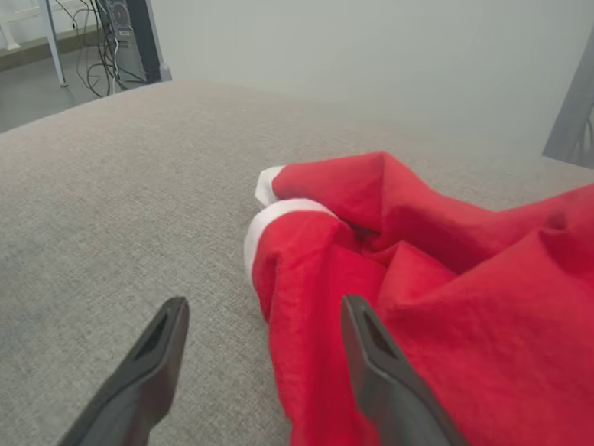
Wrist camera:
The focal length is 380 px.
Less than 0.05 m from the camera: is that where point (303, 354) is? Answer in JSON. Answer: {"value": false}
From where this photo was taken, how far away is point (113, 31) (m)? Roughly is fine. Answer in JSON. Answer: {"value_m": 1.58}
whats closer to the camera point (12, 37) or point (317, 6)
Answer in JSON. Answer: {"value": "point (317, 6)"}
